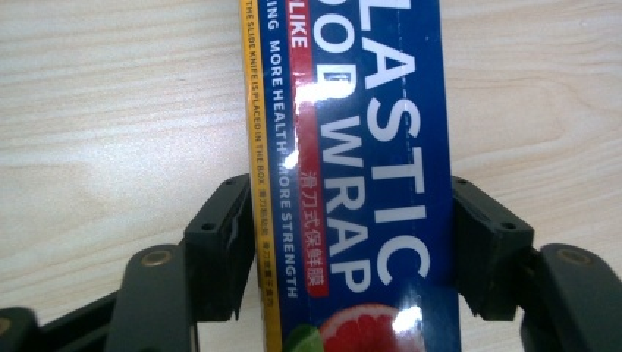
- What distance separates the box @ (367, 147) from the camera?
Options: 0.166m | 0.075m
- 0.075m
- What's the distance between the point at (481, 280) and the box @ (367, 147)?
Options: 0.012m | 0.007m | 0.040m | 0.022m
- 0.040m
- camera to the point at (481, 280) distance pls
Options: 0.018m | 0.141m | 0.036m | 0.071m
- 0.071m
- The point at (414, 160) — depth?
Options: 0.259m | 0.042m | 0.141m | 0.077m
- 0.077m
